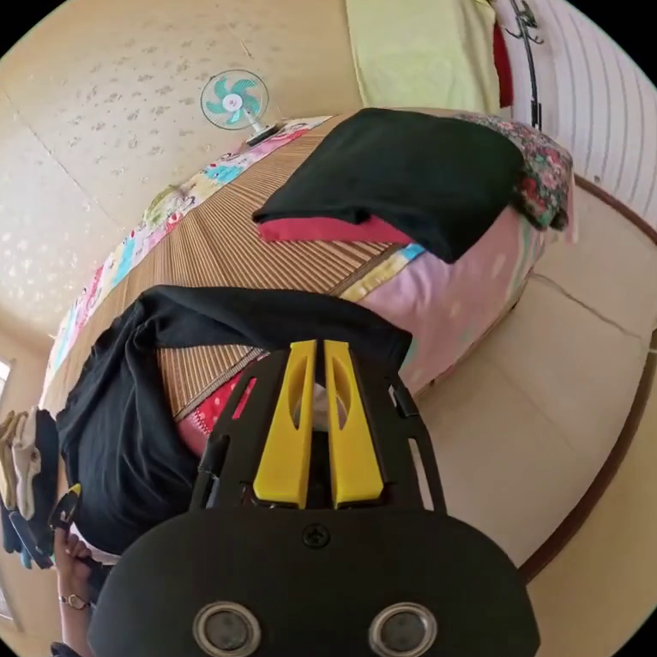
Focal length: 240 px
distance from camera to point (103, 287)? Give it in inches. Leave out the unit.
41.8
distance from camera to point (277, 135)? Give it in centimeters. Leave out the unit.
123.2
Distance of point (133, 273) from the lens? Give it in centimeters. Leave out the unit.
88.2
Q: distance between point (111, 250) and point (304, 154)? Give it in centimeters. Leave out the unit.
178.7
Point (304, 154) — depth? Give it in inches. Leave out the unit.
31.5
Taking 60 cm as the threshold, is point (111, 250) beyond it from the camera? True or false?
true
